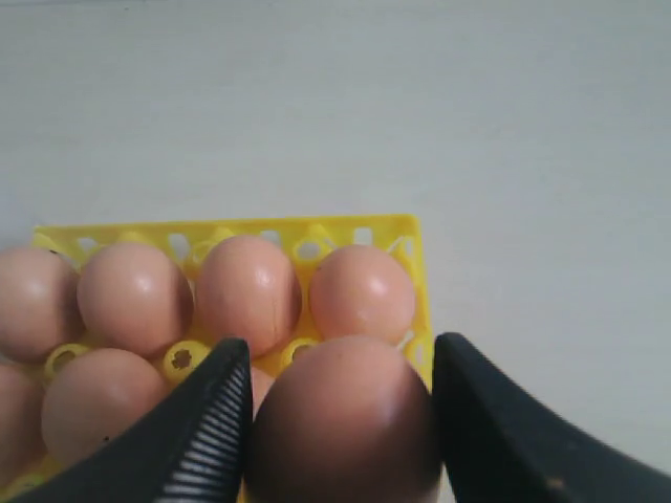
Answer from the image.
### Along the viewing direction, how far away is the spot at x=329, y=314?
0.194 meters

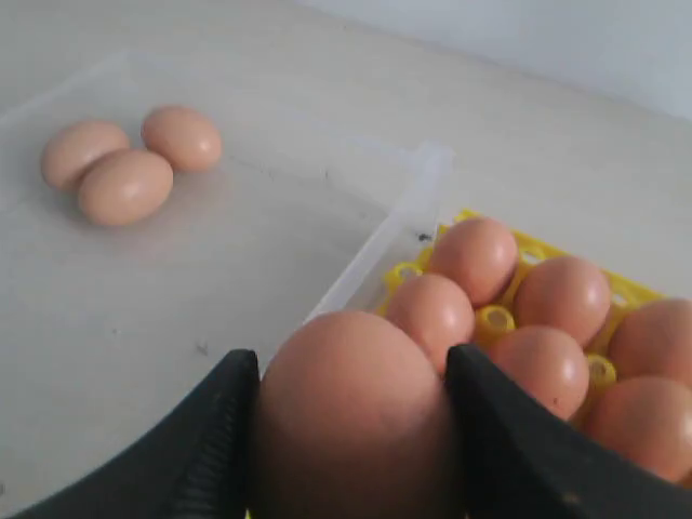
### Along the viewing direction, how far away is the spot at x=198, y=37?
0.507 meters

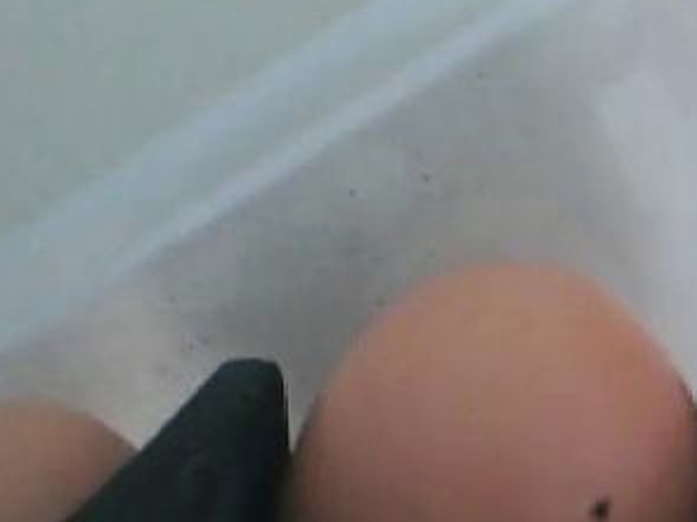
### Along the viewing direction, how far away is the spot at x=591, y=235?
0.134 meters

